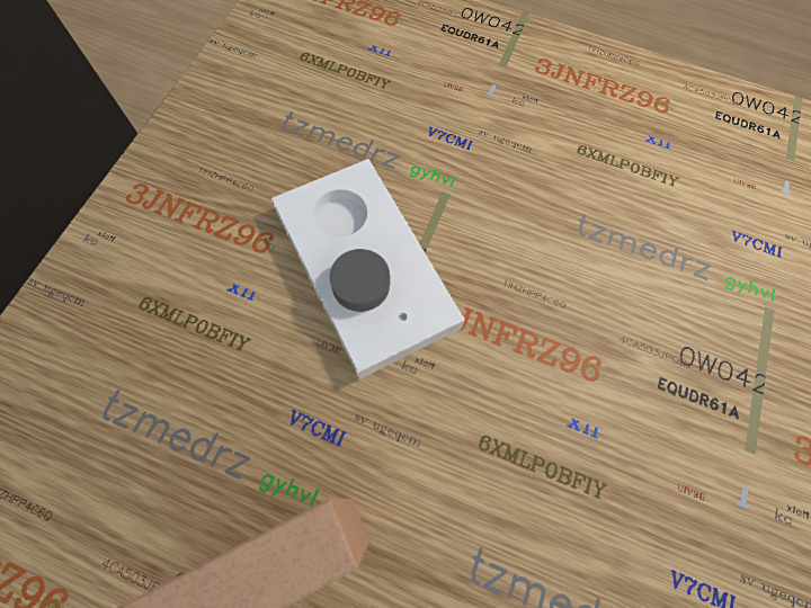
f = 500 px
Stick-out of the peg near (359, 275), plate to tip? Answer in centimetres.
1 cm
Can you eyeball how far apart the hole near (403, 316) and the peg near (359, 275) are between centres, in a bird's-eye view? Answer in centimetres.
3 cm
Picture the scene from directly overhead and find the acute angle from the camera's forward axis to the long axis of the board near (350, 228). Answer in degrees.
33°
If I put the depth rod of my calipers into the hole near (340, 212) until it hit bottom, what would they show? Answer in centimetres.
1 cm
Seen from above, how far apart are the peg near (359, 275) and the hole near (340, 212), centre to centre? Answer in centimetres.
4 cm
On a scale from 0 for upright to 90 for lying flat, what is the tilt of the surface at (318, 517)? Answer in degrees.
90°
